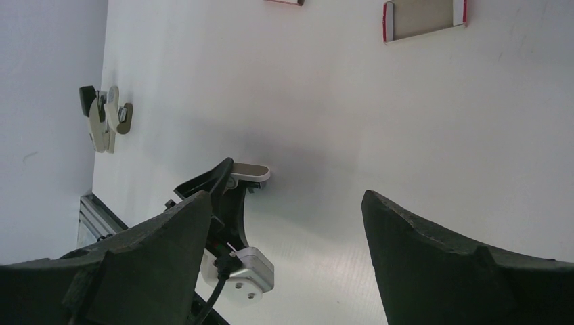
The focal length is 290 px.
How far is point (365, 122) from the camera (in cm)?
29.7
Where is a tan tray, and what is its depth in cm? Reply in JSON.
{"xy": [424, 17], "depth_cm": 25.7}
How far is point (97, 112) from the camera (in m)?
0.631
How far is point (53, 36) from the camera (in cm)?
66.3
